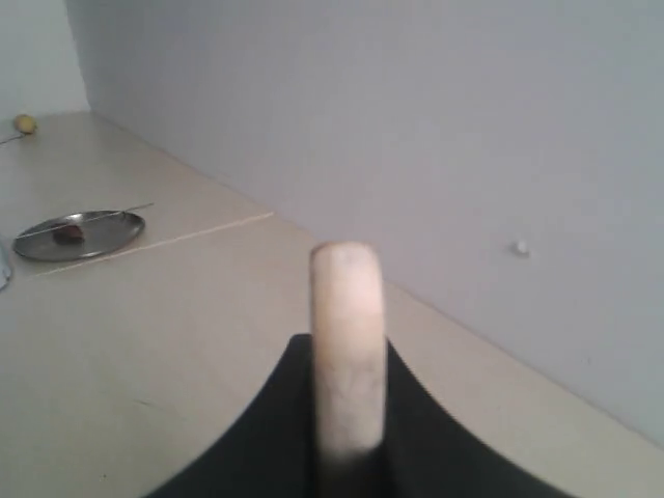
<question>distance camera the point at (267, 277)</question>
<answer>Roughly 29.4 in</answer>
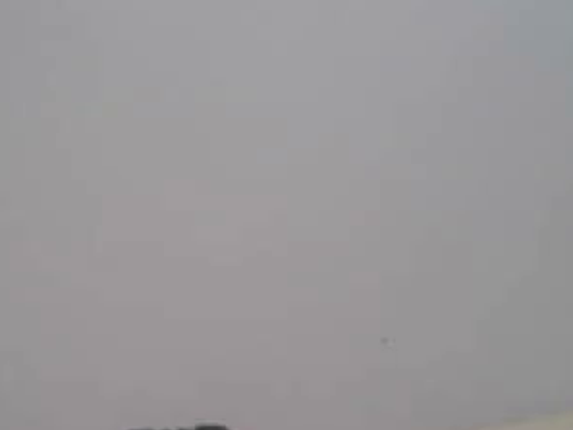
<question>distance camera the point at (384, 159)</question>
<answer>Roughly 26.0 in</answer>
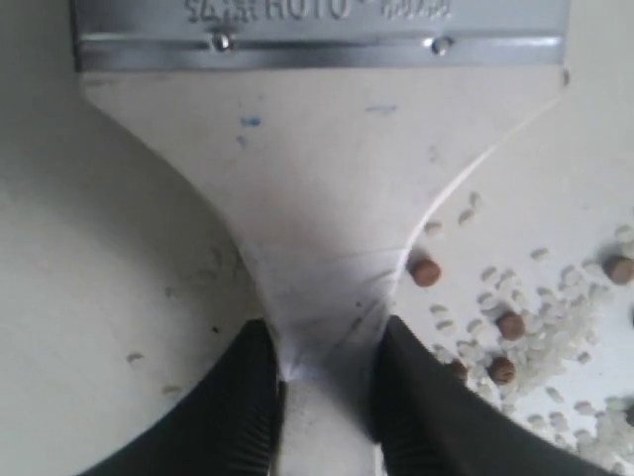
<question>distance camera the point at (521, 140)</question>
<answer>Roughly 4.8 in</answer>
